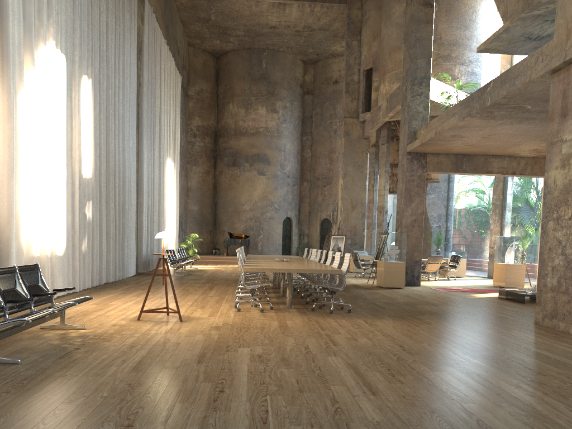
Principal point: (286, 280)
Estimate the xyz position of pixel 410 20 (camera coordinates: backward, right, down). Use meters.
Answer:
(-13.90, 3.54, -7.36)

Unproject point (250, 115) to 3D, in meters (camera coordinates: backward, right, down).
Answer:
(-26.79, -1.94, -9.00)

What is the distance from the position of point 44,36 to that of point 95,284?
496 centimetres

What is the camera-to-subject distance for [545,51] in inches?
308

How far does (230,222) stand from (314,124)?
25.0 feet

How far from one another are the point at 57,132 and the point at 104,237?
3.24 metres

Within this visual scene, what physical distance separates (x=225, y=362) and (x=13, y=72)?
216 inches

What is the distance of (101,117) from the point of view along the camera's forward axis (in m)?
11.0

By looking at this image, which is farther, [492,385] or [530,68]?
[530,68]

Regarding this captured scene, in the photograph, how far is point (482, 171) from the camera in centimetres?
1424

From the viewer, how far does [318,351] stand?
17.7 ft

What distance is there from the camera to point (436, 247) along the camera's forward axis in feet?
68.7

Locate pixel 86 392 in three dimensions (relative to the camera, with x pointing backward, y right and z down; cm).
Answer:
(-374, -152, 85)

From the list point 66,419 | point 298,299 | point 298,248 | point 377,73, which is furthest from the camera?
point 298,248

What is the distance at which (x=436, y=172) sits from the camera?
14.2m

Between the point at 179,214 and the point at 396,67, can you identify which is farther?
the point at 179,214

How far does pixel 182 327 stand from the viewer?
21.6 ft

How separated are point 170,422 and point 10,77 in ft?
20.3

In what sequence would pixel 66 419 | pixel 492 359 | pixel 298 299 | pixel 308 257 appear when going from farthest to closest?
pixel 308 257 > pixel 298 299 > pixel 492 359 > pixel 66 419

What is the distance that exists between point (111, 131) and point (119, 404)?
33.1ft

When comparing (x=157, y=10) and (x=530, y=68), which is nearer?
(x=530, y=68)

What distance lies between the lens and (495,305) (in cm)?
1011

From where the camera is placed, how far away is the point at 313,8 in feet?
71.4
